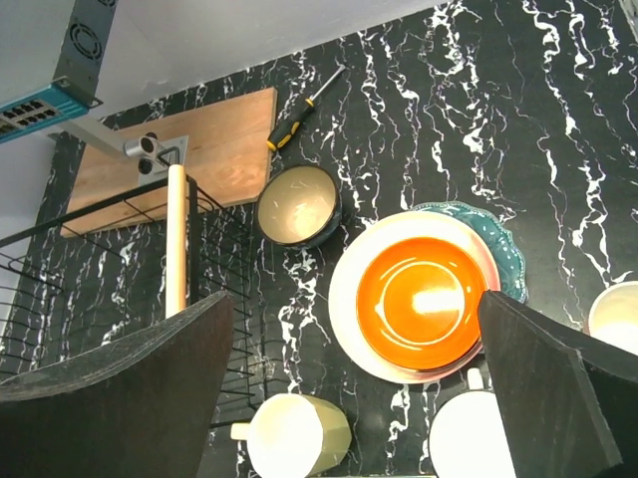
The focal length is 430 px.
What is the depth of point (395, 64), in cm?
71.0
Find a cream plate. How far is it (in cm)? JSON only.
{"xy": [410, 224], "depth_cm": 54.7}
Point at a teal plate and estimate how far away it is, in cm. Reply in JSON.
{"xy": [475, 216], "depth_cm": 54.1}
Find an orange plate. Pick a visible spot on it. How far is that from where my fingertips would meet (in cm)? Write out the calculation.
Where the fingertips would meet: at (357, 298), depth ≈ 14.9 cm
Orange plate: at (422, 284), depth ≈ 50.4 cm
Forward = object depth - fingertip depth = 50.4 - 14.9 = 35.5 cm
Right of the fingertips ≈ 7.1 cm
Down from the fingertips ≈ 2.9 cm
Distance = √(forward² + right² + down²) = √(35.5² + 7.1² + 2.9²) = 36.3 cm
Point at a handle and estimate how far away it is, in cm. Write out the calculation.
Location: (283, 131)
Edges: (268, 147), (313, 102)
Apparent size = √((313 - 268)² + (147 - 102)²) = 64 px
Physical size ≈ 10.8 cm
Depth = focal length · physical size / apparent size = 430 · 10.8 / 64 = 72.6 cm
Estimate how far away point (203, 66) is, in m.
0.827
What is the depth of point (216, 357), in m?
0.131
